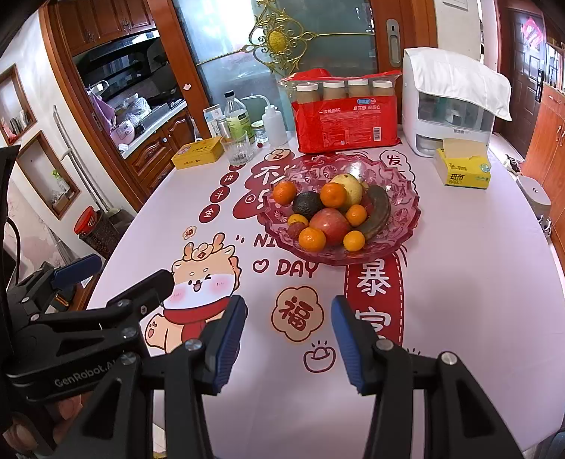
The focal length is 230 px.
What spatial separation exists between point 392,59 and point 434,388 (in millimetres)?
765

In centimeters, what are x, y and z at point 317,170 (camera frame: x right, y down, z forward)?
(7.5, -12.6, 47.3)

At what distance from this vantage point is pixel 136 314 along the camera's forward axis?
9.5cm

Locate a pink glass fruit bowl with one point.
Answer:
(403, 216)

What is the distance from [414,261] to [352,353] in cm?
32.8

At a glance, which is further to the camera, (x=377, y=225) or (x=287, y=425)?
(x=377, y=225)

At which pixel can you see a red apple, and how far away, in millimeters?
(330, 223), 355 millimeters

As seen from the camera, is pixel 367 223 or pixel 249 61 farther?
pixel 249 61

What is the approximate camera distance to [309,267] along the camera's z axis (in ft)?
1.255

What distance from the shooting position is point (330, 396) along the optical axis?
239 mm

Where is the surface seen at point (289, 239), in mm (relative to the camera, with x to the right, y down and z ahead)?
(11, 16, 359)

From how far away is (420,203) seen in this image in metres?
0.419

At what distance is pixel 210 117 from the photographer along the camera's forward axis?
0.740m

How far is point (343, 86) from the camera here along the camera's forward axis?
1.578ft

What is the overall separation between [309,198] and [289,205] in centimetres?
5.7

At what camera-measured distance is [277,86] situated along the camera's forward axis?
67.6 centimetres

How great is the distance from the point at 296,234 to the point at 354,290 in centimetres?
12.8

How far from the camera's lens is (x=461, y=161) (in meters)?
0.399

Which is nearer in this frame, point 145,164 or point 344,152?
point 344,152
